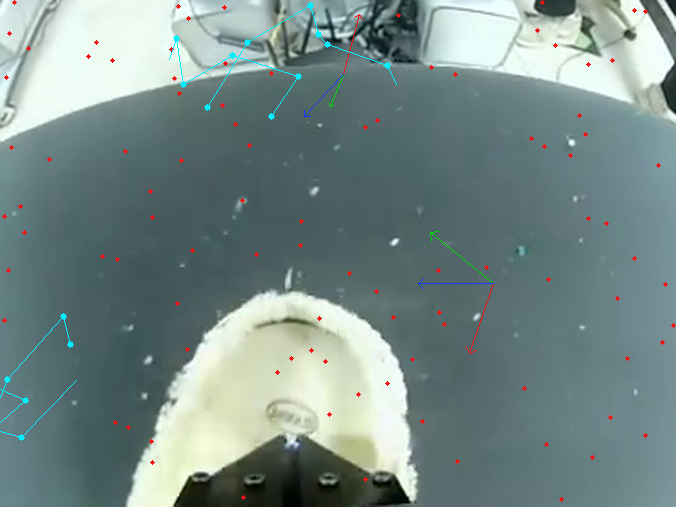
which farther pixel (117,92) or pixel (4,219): pixel (117,92)
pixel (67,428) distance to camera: 14.5 cm
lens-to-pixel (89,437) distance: 14.4 cm
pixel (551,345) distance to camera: 14.1 cm
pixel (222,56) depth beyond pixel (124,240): 69.2 cm
